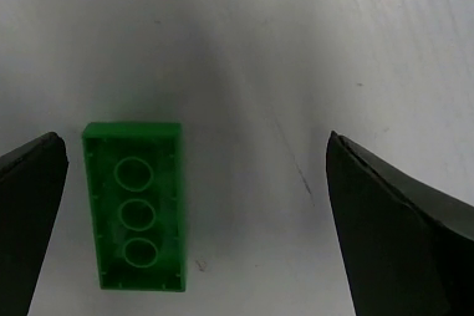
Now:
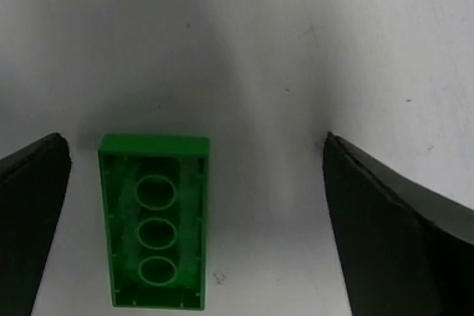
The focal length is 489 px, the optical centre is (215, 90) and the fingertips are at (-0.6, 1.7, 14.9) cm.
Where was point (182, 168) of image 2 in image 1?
[160, 153]
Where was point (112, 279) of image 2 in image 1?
[99, 261]
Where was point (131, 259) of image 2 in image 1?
[116, 242]
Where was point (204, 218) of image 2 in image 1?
[180, 199]
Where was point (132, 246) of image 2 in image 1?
[117, 229]
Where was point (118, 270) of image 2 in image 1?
[104, 252]
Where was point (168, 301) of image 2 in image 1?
[151, 283]
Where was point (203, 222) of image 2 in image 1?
[179, 202]
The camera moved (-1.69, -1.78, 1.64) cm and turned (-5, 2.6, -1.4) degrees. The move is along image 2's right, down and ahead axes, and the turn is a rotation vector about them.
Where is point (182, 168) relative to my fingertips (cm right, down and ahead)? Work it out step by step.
Match in image 1: (160, 153)
Lens distortion: small
Corrected for the turn = (160, 153) rotated by (5, -2.6, 1.4) degrees = (137, 109)
Disparity in y = 109 - 168 = -59 px
Pixels from centre = 109 - 90 = 19 px
Depth = (focal length * move down - pixels from centre * move ahead) / disparity = (489 * (-1.78) - 19 * 1.64) / (-59) = (-870.42 - 31.16) / (-59) = -901.58 / (-59) = 15.3 cm
Right of the camera = (x - centre x) * depth / focal length = (182 - 215) * 15.3 / 489 = -1.0 cm
Down from the camera = (y - centre y) * depth / focal length = (168 - 90) * 15.3 / 489 = 2.4 cm
From the fingertips = (right, down, depth) - fingertips = (-1.0, 2.4, 15.3) - (-0.6, 1.7, 14.9) = (-0.4, 0.7, 0.4) cm
Between the fingers? yes
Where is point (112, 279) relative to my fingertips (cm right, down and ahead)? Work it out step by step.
Match in image 1: (99, 261)
Lens distortion: small
Corrected for the turn = (99, 261) rotated by (5, -2.6, 1.4) degrees = (75, 213)
Disparity in y = 213 - 279 = -66 px
Pixels from centre = 213 - 90 = 123 px
Depth = (focal length * move down - pixels from centre * move ahead) / disparity = (489 * (-1.78) - 123 * 1.64) / (-66) = (-870.42 - 201.72) / (-66) = -1072.14 / (-66) = 16.2 cm
Right of the camera = (x - centre x) * depth / focal length = (112 - 215) * 16.2 / 489 = -3.4 cm
Down from the camera = (y - centre y) * depth / focal length = (279 - 90) * 16.2 / 489 = 6.3 cm
From the fingertips = (right, down, depth) - fingertips = (-3.4, 6.3, 16.2) - (-0.6, 1.7, 14.9) = (-2.8, 4.6, 1.3) cm
Between the fingers? no
